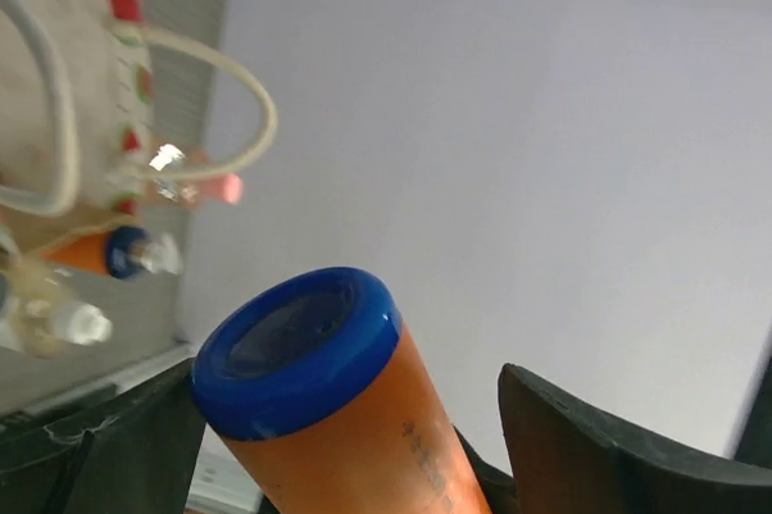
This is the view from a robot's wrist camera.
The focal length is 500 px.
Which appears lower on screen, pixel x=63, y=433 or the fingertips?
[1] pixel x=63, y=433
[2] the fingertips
[1]
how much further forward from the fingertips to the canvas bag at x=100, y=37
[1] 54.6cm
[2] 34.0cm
[2]
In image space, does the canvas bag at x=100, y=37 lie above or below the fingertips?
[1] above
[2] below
[1]
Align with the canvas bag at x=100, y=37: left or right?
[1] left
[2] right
[1]
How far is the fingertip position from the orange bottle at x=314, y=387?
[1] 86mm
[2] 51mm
[2]
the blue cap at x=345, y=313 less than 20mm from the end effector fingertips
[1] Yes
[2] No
[2]
